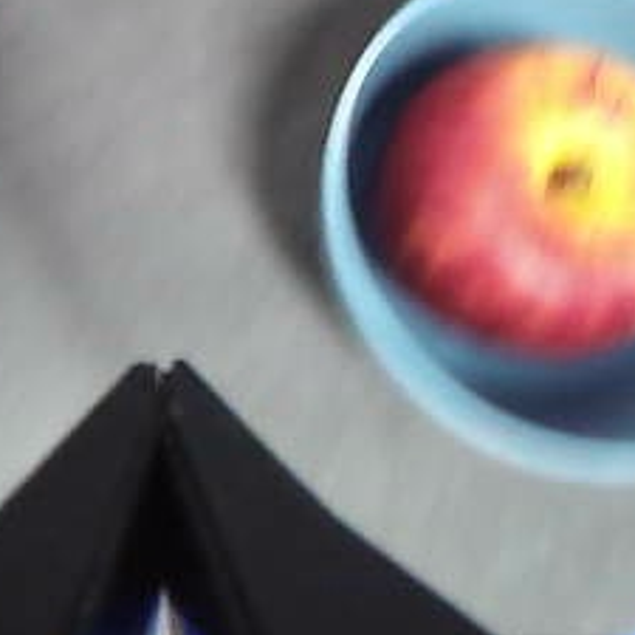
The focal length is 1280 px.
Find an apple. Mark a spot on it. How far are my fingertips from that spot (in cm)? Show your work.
Where the fingertips would meet: at (169, 453), depth ~ 12.3 cm
Apple: at (543, 184), depth ~ 29.3 cm
Forward = object depth - fingertip depth = 29.3 - 12.3 = 17.0 cm
Right of the fingertips ~ 8.7 cm
Down from the fingertips ~ -2.1 cm
Total distance = sqrt(forward**2 + right**2 + down**2) = sqrt(17.0**2 + 8.7**2 + (-2.1)**2) = 19.2 cm
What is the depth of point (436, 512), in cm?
32.2
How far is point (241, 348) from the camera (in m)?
0.326
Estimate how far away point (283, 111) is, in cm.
34.4
